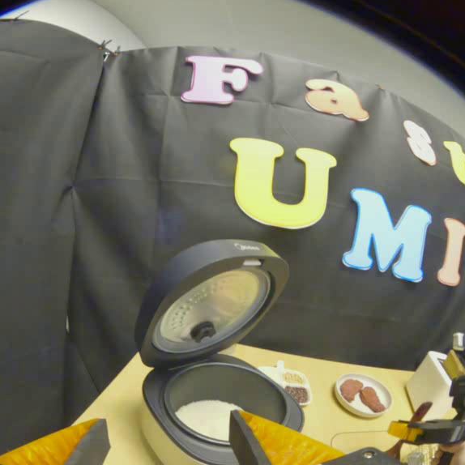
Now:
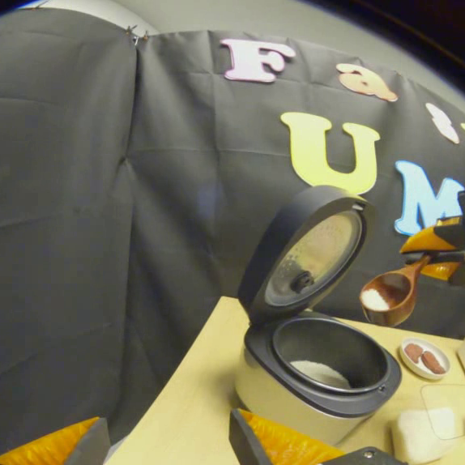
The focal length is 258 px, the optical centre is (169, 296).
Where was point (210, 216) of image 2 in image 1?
[148, 248]
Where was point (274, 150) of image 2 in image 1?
[217, 180]
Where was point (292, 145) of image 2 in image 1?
[237, 175]
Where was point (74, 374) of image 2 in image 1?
[15, 394]
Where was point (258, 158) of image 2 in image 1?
[200, 189]
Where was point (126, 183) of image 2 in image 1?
[70, 213]
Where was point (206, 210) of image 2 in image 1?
[145, 241]
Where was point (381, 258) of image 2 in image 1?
[324, 292]
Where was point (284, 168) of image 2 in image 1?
[226, 200]
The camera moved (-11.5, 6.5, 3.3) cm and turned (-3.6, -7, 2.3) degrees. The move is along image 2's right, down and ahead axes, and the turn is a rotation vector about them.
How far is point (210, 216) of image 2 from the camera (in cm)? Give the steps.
Match in image 1: (148, 248)
Lens distortion: too large to triangulate
Depth ~ 84.3 cm
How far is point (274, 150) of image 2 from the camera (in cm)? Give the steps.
Match in image 1: (217, 180)
Lens distortion: too large to triangulate
Depth ~ 67.6 cm
